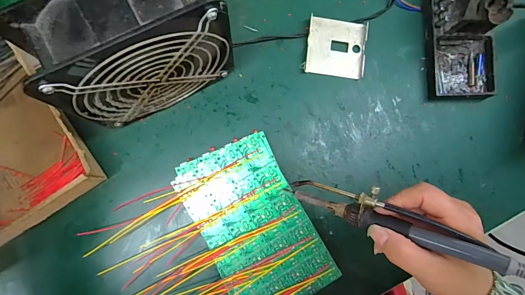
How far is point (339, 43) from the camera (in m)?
0.37
